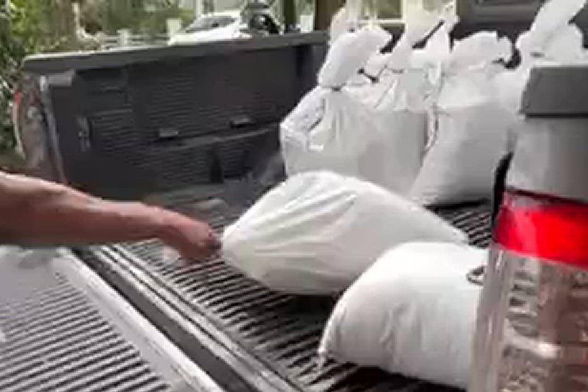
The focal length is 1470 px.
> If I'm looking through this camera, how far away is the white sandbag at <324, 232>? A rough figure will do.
116 inches
